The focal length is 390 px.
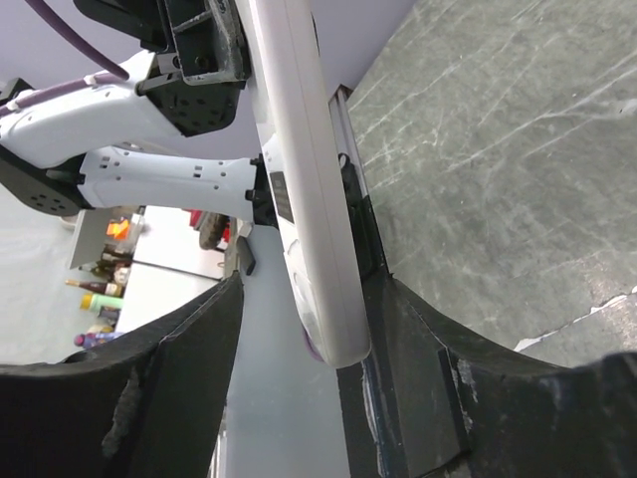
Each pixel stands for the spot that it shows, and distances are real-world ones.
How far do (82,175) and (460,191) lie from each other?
1.309 ft

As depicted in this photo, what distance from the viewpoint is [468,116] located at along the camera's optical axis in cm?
40.8

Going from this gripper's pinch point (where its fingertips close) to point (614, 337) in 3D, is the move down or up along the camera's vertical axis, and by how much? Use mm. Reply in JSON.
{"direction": "down", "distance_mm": 44}

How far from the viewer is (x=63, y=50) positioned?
0.587 m

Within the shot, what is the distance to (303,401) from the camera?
526 millimetres

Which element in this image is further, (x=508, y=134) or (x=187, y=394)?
(x=508, y=134)

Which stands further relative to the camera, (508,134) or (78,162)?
(78,162)

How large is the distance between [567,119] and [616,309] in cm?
15.4

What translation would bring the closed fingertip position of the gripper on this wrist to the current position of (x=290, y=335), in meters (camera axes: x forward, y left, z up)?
(0.463, 0.051, -0.135)

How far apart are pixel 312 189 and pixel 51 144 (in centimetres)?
36.6

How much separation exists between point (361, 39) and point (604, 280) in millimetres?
540

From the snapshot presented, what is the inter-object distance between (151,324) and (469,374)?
0.075 meters

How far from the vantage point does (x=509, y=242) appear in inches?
12.81

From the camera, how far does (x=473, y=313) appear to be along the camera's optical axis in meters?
0.336

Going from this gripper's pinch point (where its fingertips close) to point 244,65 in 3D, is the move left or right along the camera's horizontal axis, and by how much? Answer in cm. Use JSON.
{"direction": "left", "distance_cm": 2.3}

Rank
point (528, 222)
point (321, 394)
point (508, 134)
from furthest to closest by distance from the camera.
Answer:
point (321, 394) → point (508, 134) → point (528, 222)

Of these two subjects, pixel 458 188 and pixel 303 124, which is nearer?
pixel 303 124

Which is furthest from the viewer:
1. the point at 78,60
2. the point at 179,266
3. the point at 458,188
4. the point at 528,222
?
the point at 179,266

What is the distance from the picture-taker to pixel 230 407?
0.751 metres

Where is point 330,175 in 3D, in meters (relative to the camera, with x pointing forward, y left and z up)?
(0.115, -0.001, 0.018)

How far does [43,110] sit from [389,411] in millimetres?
430

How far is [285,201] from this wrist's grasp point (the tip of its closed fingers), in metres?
0.038

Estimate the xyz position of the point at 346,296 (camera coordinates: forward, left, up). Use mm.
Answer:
(121, -6, -18)

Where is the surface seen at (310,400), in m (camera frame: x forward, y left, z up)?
(0.512, 0.021, -0.215)

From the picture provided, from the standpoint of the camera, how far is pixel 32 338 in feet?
7.099

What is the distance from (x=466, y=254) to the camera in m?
0.360

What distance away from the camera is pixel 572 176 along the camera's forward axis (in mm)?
292
